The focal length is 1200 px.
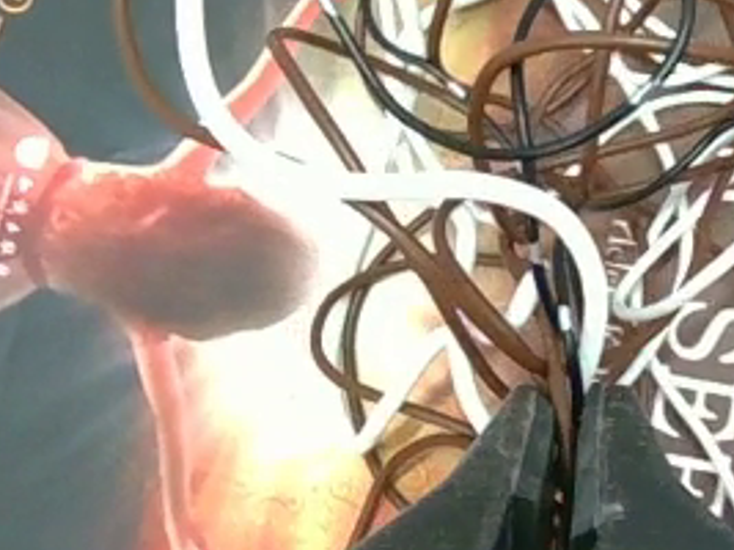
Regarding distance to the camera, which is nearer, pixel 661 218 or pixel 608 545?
pixel 608 545

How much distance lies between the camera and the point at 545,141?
185 mm

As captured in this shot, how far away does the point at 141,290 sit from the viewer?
20.7cm

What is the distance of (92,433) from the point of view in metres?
0.20

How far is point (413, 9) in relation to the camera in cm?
19.8

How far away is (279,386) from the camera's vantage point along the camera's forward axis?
0.648 feet

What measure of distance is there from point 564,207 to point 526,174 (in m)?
0.02

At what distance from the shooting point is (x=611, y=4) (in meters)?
0.19

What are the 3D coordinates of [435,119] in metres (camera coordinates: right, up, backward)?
(0.012, 0.026, -0.201)

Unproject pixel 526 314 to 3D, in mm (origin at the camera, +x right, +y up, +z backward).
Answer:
(24, -6, -180)

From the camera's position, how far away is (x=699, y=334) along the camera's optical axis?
0.18m

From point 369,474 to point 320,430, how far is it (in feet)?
0.04

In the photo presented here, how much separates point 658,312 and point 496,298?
0.03 m

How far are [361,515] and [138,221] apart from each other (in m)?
0.06

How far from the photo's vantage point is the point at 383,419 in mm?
192
